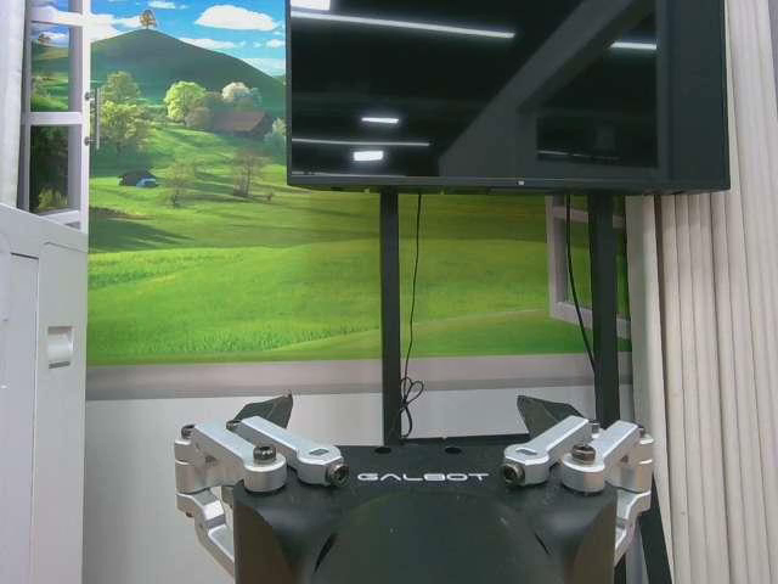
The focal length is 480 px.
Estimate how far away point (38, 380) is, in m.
0.77
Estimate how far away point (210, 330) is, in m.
1.18
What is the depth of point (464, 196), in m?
1.22
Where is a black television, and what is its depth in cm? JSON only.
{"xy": [419, 94], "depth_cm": 96.8}
